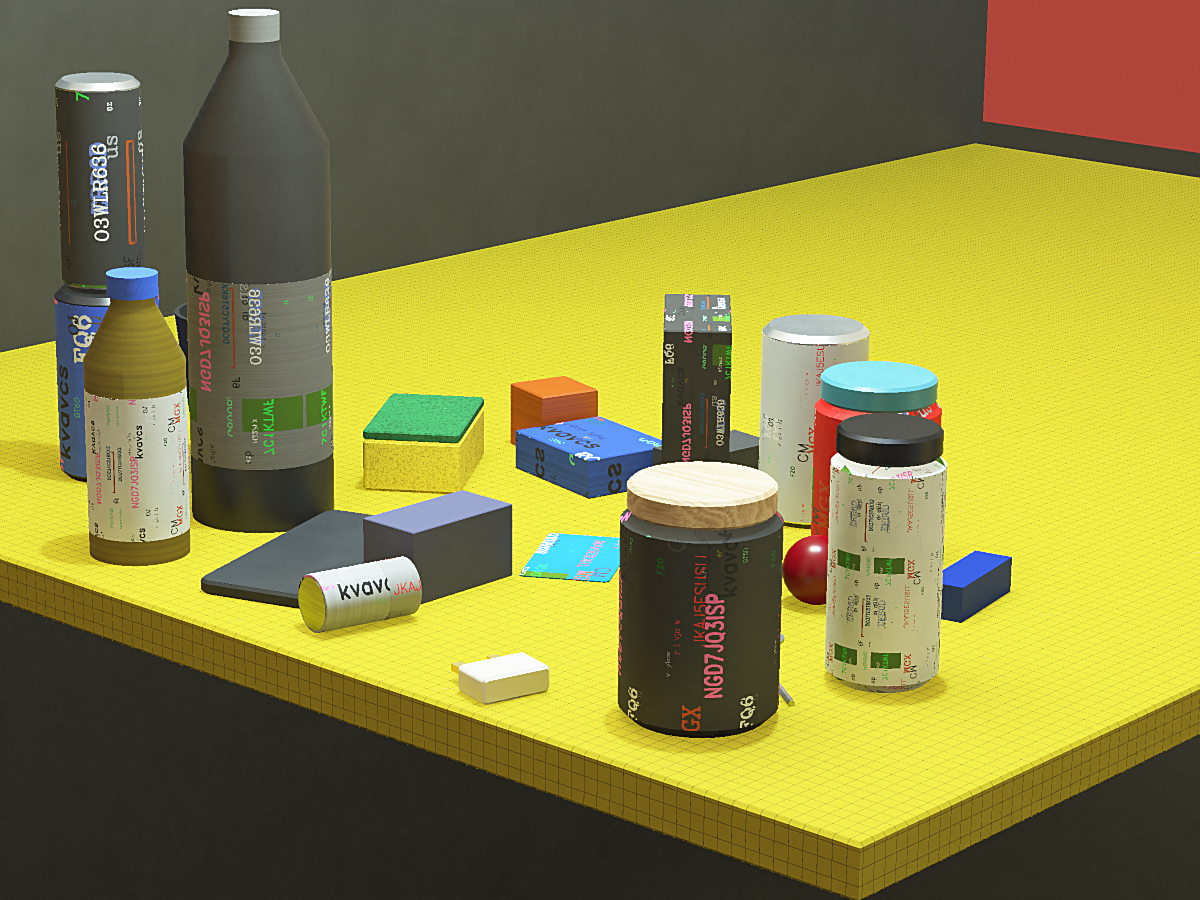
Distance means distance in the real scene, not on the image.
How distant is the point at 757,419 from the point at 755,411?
0.070 ft

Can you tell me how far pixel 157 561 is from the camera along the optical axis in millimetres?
1863

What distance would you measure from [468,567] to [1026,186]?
134.1 centimetres

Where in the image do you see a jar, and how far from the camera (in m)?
(700, 599), 1.572 m

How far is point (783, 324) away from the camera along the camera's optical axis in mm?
1942

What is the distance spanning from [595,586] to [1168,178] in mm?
1405

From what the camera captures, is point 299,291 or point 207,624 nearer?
point 207,624

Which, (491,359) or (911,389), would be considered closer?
(911,389)

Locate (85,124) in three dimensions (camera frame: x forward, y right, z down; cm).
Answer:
(196.8, -32.0, -20.3)

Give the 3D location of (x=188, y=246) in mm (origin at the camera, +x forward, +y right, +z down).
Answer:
(1904, -248, -122)

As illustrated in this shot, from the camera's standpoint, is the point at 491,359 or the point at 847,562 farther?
the point at 491,359

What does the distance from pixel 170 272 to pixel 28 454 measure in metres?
0.404

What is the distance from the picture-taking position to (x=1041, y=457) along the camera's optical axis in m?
2.108

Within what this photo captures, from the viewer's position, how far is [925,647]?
5.445 feet

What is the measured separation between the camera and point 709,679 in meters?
1.583

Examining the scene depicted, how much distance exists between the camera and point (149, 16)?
2.401 metres

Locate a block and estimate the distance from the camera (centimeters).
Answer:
(974, 584), 178.4 centimeters

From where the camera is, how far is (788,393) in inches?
75.74

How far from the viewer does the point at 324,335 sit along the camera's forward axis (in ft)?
6.301
